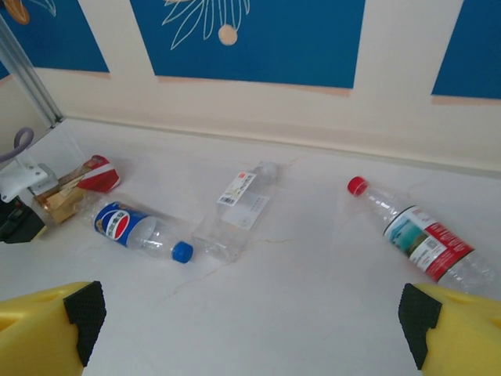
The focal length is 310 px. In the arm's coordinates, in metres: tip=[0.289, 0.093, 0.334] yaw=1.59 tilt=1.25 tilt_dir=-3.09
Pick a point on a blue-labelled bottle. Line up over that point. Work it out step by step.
Blue-labelled bottle: pixel (128, 226)
Going straight down, the gripper lands: below the picture
Gap right in the picture ≈ -0.218 m
Gap up in the picture ≈ 0.246 m
Picture right, in the arm's axes = (cos(yaw), sin(yaw)) = (cos(1.59), sin(1.59)) = (-0.019, 1.000)
Picture up, in the arm's axes = (-sin(yaw), cos(yaw)) = (-1.000, -0.019)
Move = gap right × picture right + gap up × picture up = -0.218 × (-0.019, 1.000) + 0.246 × (-1.000, -0.019) = (-0.242, -0.223) m
Goal = tip + move = (0.289, 0.093) + (-0.242, -0.223) = (0.047, -0.130) m
Distance to move = √((-0.242)² + (-0.223)²) = 0.329 m
Lined up to begin with (within 0.02 m)? 0.329 ≥ 0.02, so no
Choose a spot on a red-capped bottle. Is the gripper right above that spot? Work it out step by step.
Red-capped bottle: pixel (423, 240)
Going straight down, the gripper lands: below the picture
Gap right in the picture ≈ 0.201 m
Gap up in the picture ≈ 0.194 m
Picture right, in the arm's axes = (cos(yaw), sin(yaw)) = (cos(1.59), sin(1.59)) = (-0.019, 1.000)
Picture up, in the arm's axes = (-sin(yaw), cos(yaw)) = (-1.000, -0.019)
Move = gap right × picture right + gap up × picture up = 0.201 × (-0.019, 1.000) + 0.194 × (-1.000, -0.019) = (-0.198, 0.197) m
Goal = tip + move = (0.289, 0.093) + (-0.198, 0.197) = (0.091, 0.290) m
Distance to move = √((-0.198)² + 0.197²) = 0.279 m
Lined up (within 0.02 m)? 0.279 ≥ 0.02, so no
